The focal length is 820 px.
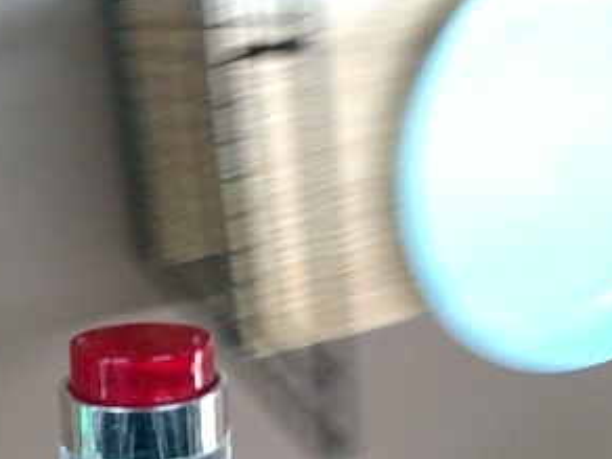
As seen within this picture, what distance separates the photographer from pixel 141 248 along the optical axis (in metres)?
0.459

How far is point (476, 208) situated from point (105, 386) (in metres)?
0.247

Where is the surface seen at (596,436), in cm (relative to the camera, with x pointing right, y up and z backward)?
(22.3, -16.2, -65.1)

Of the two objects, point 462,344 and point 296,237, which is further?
point 462,344

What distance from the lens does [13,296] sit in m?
0.435

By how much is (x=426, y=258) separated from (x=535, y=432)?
0.345 m

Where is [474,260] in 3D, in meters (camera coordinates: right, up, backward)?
(0.070, -0.014, -0.351)

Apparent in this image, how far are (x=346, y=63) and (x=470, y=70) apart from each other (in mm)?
51

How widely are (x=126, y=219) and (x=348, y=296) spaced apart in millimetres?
169

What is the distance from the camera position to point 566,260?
14.82 inches

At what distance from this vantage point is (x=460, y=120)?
1.084 ft

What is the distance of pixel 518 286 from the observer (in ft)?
1.207

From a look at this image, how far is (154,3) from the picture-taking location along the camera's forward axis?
16.48 inches

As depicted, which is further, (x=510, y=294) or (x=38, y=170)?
(x=38, y=170)

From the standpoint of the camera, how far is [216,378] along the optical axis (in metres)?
0.135

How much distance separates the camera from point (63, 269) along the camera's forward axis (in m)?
0.444

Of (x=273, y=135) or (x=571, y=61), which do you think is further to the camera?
(x=571, y=61)
